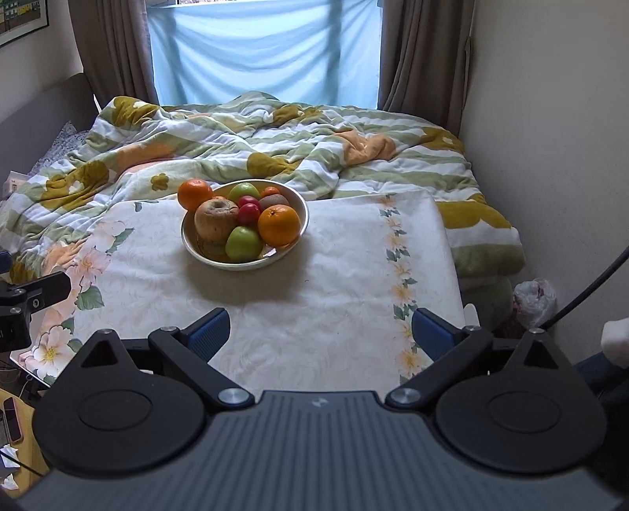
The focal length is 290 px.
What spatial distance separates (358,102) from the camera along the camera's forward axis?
4.892ft

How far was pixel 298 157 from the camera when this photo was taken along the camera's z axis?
0.932 m

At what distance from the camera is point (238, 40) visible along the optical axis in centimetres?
123.0

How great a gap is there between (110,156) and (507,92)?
148.0cm

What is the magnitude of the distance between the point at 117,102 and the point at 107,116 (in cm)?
7.8

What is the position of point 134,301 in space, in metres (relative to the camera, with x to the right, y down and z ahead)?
(-0.259, 0.085, 0.348)

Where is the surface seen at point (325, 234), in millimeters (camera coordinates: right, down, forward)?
(11, -11, 445)

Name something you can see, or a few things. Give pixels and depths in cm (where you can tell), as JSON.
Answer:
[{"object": "plastic bag", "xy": [535, 296], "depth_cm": 63.9}, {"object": "kiwi", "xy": [274, 201]}, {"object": "large brownish apple", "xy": [215, 220], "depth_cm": 37.5}, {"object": "cream bowl", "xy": [197, 245], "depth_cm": 40.7}, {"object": "floral white cloth", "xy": [334, 275], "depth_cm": 39.2}]

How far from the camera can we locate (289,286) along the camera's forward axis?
0.378m

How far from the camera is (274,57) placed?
1312 millimetres

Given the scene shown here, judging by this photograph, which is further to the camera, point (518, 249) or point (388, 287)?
point (518, 249)

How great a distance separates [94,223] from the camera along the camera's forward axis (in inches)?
28.11

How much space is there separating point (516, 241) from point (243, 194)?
1.913 feet

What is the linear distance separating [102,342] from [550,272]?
36.51 inches

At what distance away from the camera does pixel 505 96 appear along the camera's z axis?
2.680 feet

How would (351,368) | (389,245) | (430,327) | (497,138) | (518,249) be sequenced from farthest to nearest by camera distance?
1. (497,138)
2. (518,249)
3. (389,245)
4. (351,368)
5. (430,327)

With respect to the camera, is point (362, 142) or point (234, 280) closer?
point (234, 280)

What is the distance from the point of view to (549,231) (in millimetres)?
651
